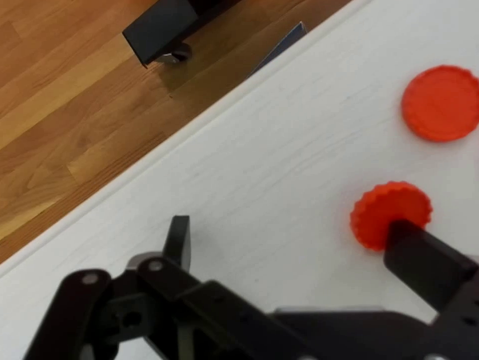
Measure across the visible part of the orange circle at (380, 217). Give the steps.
True size: about 3.2 cm
Endpoints: (353, 232), (424, 193)
Size in pixels = sqrt((424 - 353)^2 + (232 - 193)^2) = 81 px
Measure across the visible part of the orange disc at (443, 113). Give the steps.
True size: about 3.1 cm
Endpoints: (443, 65), (443, 142)
Size in pixels = 142 - 65 = 77 px
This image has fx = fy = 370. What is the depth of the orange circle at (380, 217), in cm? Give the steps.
Distance = focal length * true size / size in pixels = 370 * 3.2 / 81 = 14.6 cm
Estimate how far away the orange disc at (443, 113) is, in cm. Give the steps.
Distance = focal length * true size / size in pixels = 370 * 3.1 / 77 = 14.9 cm
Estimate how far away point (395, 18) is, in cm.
15.5
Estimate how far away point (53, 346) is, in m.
0.082
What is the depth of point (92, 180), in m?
0.831
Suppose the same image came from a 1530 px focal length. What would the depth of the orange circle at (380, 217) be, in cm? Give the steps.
Distance = focal length * true size / size in pixels = 1530 * 3.2 / 81 = 60.4 cm
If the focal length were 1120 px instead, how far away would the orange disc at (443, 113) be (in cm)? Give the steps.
Distance = focal length * true size / size in pixels = 1120 * 3.1 / 77 = 45.1 cm
